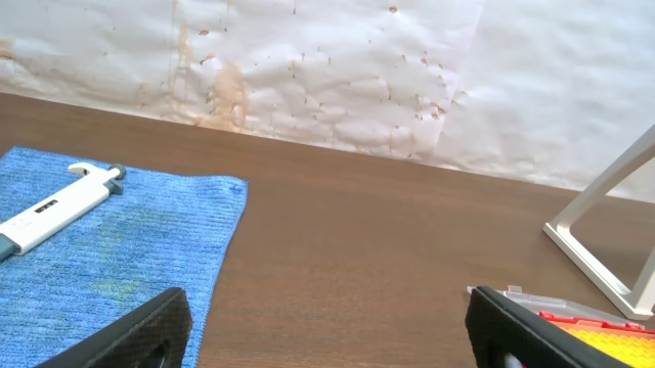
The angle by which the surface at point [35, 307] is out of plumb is 90°.
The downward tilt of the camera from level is 29°.
